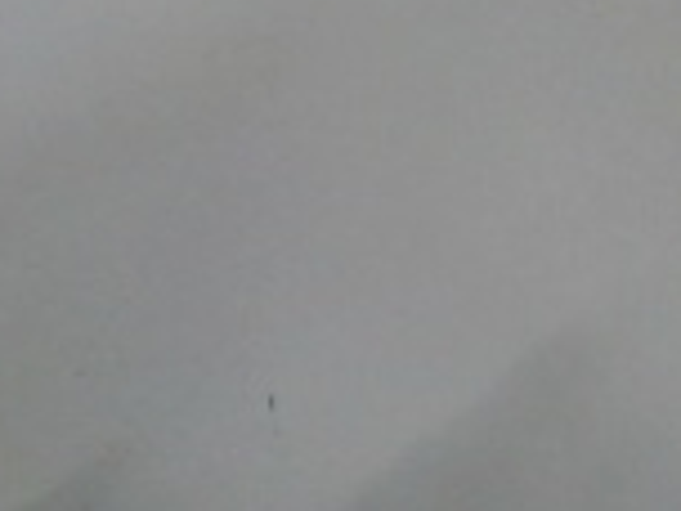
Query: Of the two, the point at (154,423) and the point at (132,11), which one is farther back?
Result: The point at (132,11)
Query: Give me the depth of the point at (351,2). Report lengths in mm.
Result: 167 mm
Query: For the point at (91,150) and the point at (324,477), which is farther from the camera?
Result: The point at (91,150)
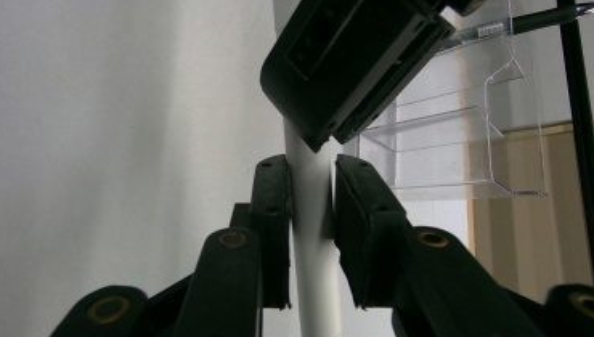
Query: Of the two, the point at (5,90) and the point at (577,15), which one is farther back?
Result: The point at (577,15)
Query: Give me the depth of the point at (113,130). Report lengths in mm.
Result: 128 mm
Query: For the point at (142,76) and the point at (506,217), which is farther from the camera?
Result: The point at (506,217)
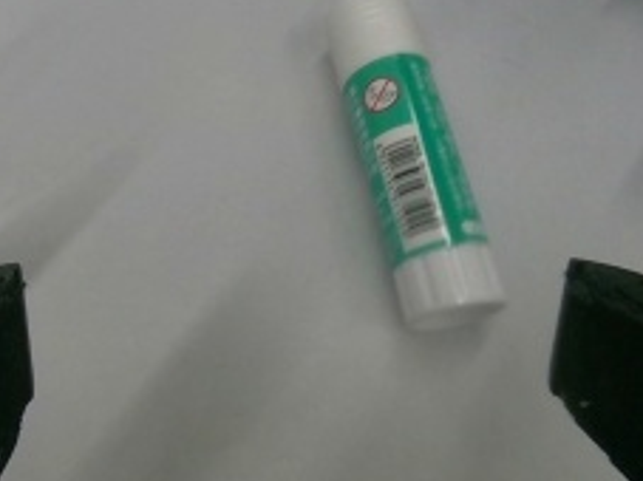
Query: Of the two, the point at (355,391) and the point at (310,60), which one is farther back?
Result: The point at (310,60)
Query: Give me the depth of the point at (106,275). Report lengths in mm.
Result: 161 mm
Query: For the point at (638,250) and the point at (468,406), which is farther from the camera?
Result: The point at (638,250)
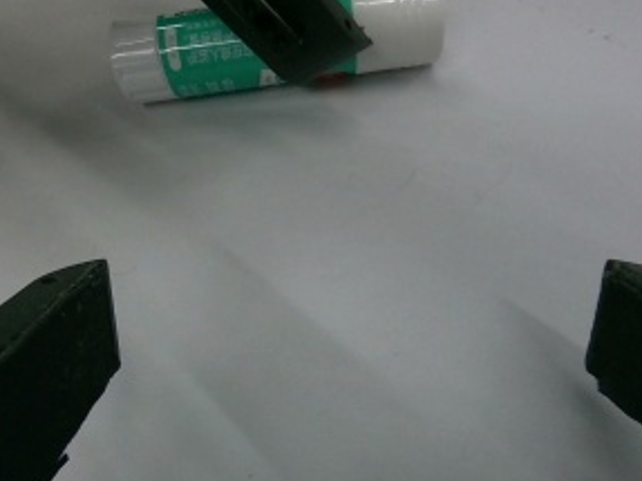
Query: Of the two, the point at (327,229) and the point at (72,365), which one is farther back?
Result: The point at (327,229)
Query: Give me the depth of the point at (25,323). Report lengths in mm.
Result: 65 mm
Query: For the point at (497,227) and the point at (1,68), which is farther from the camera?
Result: The point at (1,68)
